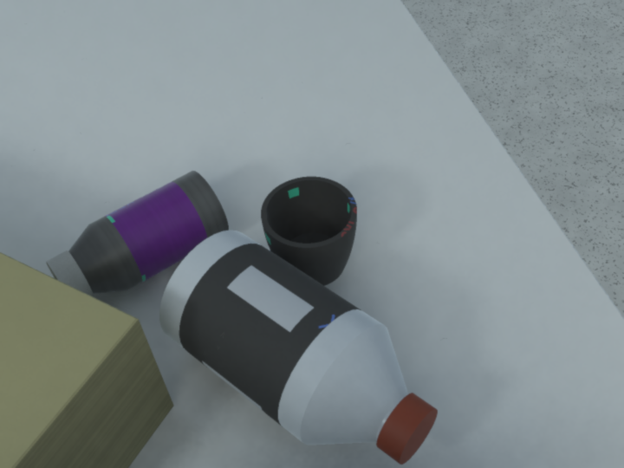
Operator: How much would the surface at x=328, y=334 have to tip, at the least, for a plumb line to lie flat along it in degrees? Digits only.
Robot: 89
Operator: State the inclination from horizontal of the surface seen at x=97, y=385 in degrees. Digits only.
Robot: 90
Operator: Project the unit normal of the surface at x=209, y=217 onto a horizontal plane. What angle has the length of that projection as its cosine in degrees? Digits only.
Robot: 27
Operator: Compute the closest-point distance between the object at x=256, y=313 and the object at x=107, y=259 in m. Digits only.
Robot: 0.034
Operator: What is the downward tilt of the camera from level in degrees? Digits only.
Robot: 49
